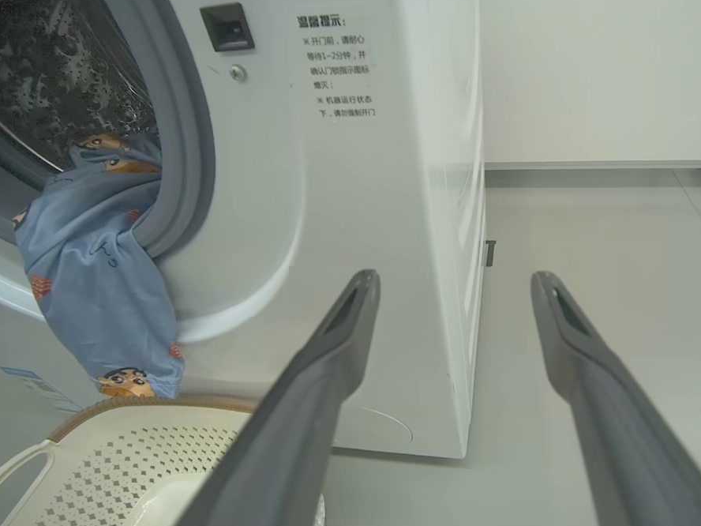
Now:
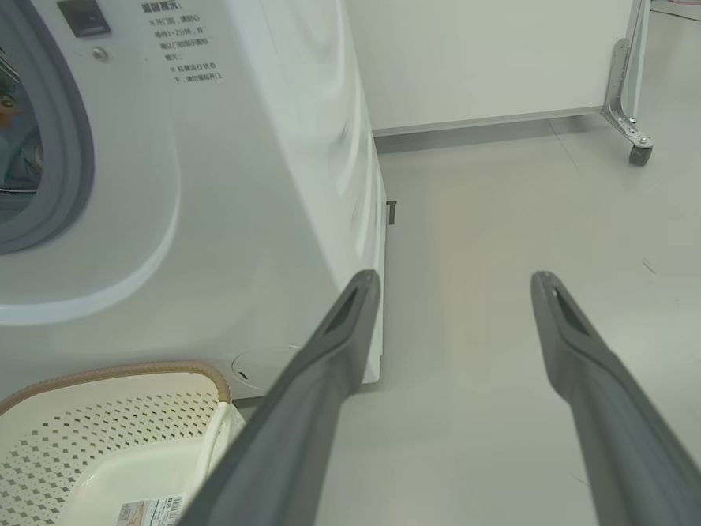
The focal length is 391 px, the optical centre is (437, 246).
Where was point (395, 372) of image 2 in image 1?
[480, 448]
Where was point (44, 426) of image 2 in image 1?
[120, 438]
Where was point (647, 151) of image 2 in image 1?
out of view
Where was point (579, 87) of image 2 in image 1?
out of view
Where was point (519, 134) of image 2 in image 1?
[636, 182]
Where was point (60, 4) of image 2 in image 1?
[202, 11]
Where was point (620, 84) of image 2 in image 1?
out of view
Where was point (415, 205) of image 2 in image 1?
[515, 249]
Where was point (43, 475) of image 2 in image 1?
[111, 488]
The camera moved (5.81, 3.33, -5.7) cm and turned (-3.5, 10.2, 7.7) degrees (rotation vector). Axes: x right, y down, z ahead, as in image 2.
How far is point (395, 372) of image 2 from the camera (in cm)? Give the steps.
Same point in image 1: (480, 448)
Lens distortion: small
Without the rotation = (480, 448) rotated by (3.5, -10.2, -7.7) degrees = (434, 414)
Shift in y = 414 - 372 = 42 px
Pixels from centre = 414 - 246 = 168 px
Depth = (focal length * move down - pixels from centre * move ahead) / shift = (391 * 3.33 - 168 * (-5.7)) / 42 = (1302.03 - (-957.6)) / 42 = 2259.63 / 42 = 53.8 cm
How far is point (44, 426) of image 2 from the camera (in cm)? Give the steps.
Same point in image 1: (120, 438)
Lens distortion: too large to triangulate
Depth ≈ 42.0 cm
